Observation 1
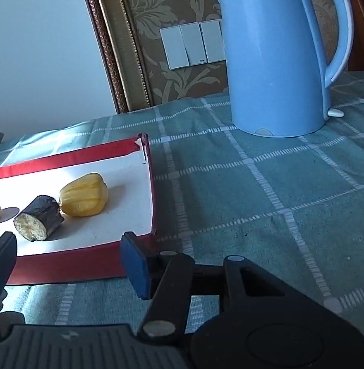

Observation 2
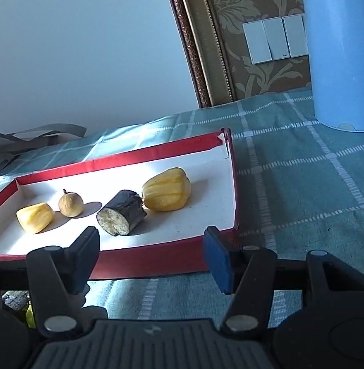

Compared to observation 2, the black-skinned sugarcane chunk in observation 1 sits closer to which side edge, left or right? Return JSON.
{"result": "left"}

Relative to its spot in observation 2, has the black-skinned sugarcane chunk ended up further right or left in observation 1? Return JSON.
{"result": "left"}

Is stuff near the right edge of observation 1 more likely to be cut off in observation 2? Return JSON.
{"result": "yes"}

